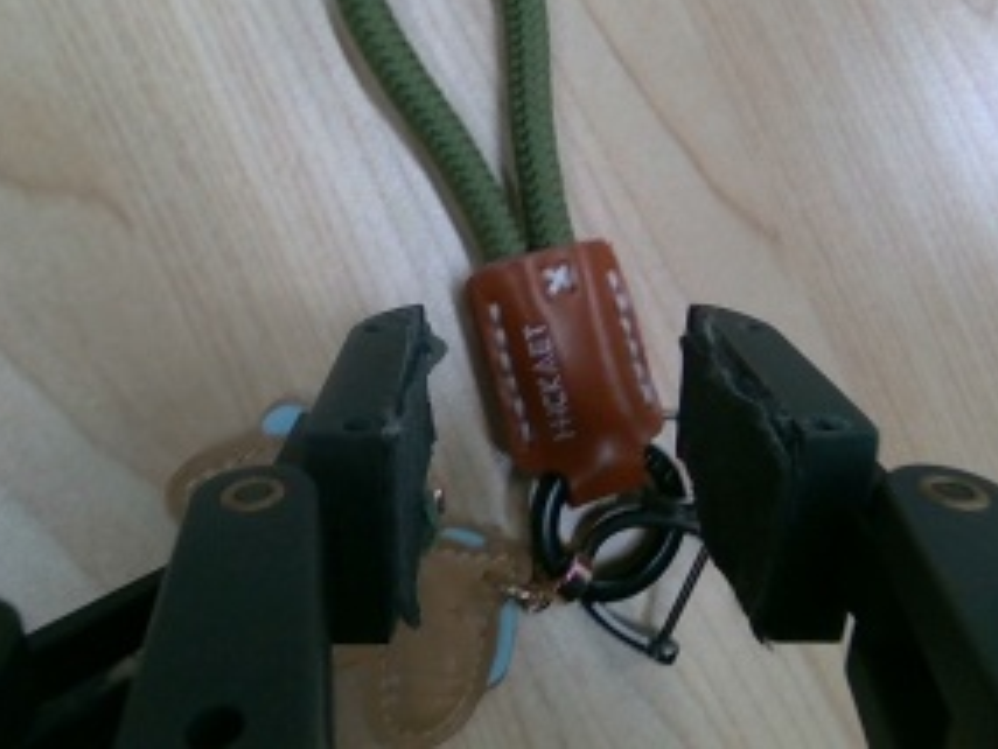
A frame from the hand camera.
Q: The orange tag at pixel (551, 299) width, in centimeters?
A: approximately 2.3 centimeters
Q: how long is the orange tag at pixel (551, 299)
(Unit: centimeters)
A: approximately 3.9 centimeters
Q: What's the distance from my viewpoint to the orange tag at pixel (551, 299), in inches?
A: approximately 4.5 inches
